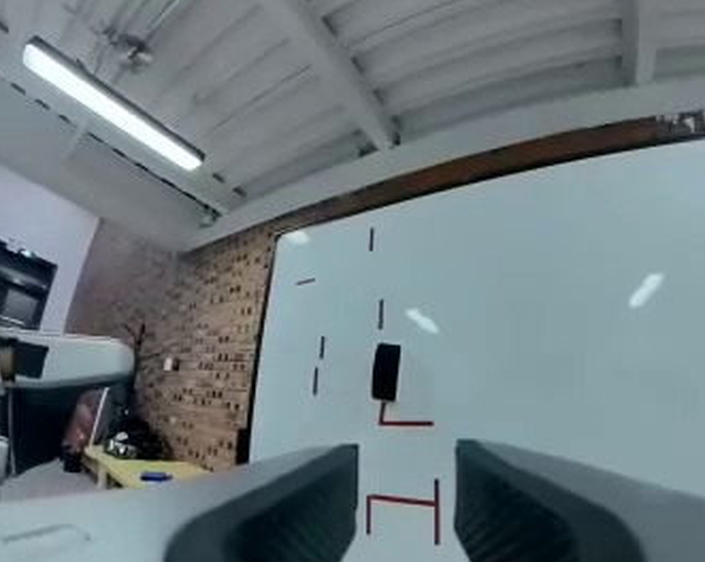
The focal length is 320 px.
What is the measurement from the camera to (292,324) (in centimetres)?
82.9

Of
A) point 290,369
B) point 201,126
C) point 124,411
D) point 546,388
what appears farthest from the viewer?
point 124,411

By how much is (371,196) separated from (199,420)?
1.88 meters

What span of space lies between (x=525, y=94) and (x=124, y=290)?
4643 millimetres

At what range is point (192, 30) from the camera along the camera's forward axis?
142.3 centimetres

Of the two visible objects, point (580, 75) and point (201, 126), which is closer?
point (580, 75)

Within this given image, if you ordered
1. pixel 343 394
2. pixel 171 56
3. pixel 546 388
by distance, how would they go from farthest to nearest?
pixel 171 56
pixel 343 394
pixel 546 388

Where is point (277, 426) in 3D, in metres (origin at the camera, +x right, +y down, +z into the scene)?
(-0.187, 0.351, 0.743)

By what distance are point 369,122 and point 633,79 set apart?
60.27 inches

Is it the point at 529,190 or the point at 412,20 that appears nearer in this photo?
the point at 529,190

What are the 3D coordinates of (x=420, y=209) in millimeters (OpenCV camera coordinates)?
(157, -168, 726)

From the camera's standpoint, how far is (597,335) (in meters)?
0.43

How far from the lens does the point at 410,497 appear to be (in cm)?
51.1

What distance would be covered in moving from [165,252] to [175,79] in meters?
2.08

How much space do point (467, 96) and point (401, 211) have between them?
1464mm

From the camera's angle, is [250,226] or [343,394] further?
[250,226]

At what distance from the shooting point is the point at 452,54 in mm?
1464

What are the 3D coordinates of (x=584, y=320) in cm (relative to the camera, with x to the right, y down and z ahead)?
(38.4, 6.6, 44.8)

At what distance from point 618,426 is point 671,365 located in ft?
0.43

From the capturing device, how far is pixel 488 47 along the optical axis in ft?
4.53

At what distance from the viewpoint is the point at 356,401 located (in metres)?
0.65

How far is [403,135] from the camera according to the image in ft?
6.71

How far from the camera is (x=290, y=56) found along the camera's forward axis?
1.59m
